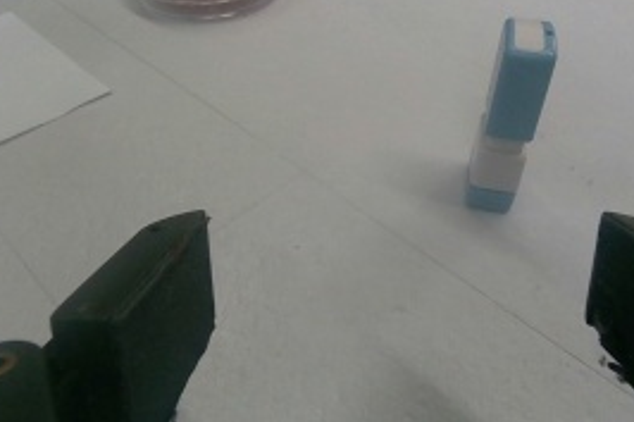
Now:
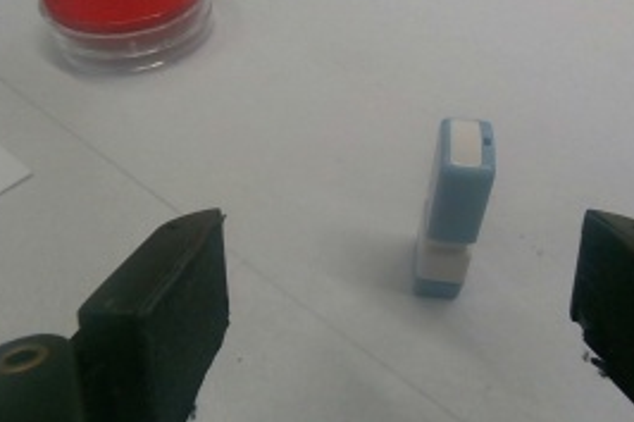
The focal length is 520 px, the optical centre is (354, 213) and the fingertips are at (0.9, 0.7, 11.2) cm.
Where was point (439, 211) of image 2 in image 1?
[499, 103]
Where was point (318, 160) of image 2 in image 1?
[376, 96]
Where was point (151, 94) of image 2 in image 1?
[221, 38]
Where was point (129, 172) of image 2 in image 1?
[199, 97]
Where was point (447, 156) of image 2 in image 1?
[511, 43]
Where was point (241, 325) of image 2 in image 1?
[299, 220]
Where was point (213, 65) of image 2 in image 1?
[279, 20]
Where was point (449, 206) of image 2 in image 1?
[509, 96]
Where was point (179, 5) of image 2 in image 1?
out of view
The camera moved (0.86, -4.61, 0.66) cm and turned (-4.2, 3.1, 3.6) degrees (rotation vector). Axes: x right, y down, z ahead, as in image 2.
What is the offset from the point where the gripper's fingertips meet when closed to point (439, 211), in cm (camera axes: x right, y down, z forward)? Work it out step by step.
Same point in image 1: (499, 103)
Lens distortion: small
With the camera's turn undone = (499, 103) rotated by (4.2, -3.1, -3.6) degrees = (463, 56)
Shift in y = 56 - 211 = -155 px
Pixels from centre = 56 - 213 = -157 px
Depth = (focal length · move down - pixels from centre · move ahead) / shift = (520 · (-4.61) - (-157) · 0.66) / (-155) = (-2397.2 - (-103.62)) / (-155) = -2293.58 / (-155) = 14.8 cm
Right of the camera = (x - centre x) · depth / focal length = (439 - 354) · 14.8 / 520 = 2.4 cm
Down from the camera = (y - centre y) · depth / focal length = (211 - 213) · 14.8 / 520 = -0.1 cm
Offset = (right, down, depth) - fingertips = (2.4, -0.1, 14.8) - (0.9, 0.7, 11.2) = (1.5, -0.8, 3.6) cm
Would the fingertips close on that exact spot? no
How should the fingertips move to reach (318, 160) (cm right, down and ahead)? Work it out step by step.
Same point in image 1: (376, 96)
Lens distortion: small
With the camera's turn undone = (376, 96) rotated by (4.2, -3.1, -3.6) degrees = (339, 55)
Shift in y = 55 - 160 = -105 px
Pixels from centre = 55 - 213 = -158 px
Depth = (focal length · move down - pixels from centre · move ahead) / shift = (520 · (-4.61) - (-158) · 0.66) / (-105) = (-2397.2 - (-104.28)) / (-105) = -2292.92 / (-105) = 21.8 cm
Right of the camera = (x - centre x) · depth / focal length = (318 - 354) · 21.8 / 520 = -1.5 cm
Down from the camera = (y - centre y) · depth / focal length = (160 - 213) · 21.8 / 520 = -2.2 cm
Offset = (right, down, depth) - fingertips = (-1.5, -2.2, 21.8) - (0.9, 0.7, 11.2) = (-2.4, -2.9, 10.6) cm
Would the fingertips close on that exact spot? no
